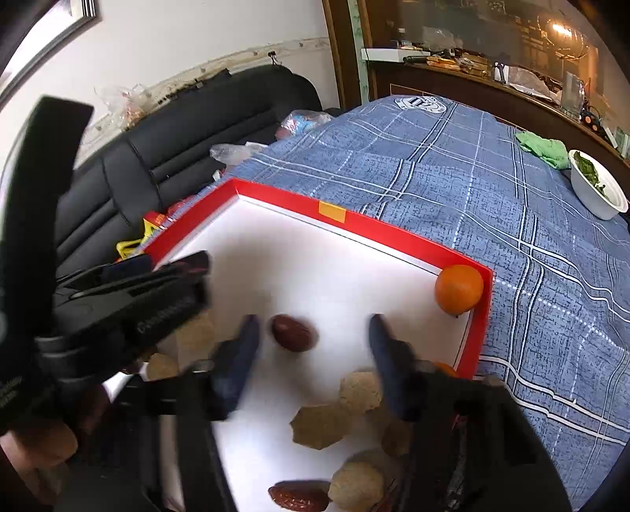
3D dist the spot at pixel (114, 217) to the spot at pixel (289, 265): 0.967 meters
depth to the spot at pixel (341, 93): 1.085 meters
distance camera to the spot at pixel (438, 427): 0.043 meters
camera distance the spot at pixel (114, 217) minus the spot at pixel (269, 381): 0.598 meters
